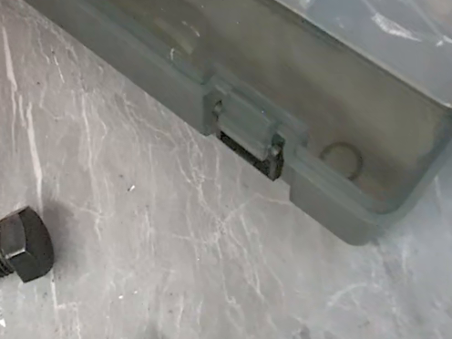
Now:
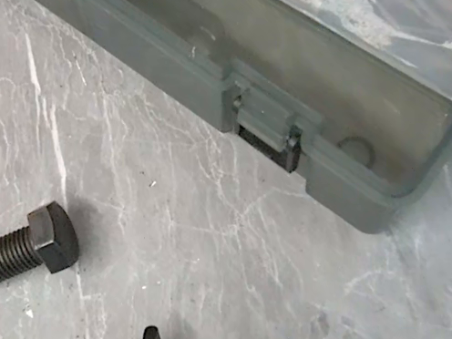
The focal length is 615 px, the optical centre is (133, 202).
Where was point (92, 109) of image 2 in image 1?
[70, 108]
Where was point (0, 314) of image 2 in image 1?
out of view
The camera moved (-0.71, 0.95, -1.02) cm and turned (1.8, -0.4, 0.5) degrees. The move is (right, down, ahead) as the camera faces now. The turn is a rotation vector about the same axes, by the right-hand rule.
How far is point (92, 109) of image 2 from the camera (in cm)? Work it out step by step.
Match in image 1: (70, 108)
Lens distortion: small, but non-square pixels can throw off triangulation
Depth ≈ 27.2 cm
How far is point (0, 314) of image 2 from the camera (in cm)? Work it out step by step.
Match in image 1: out of view, so can't triangulate
Depth ≈ 24.6 cm
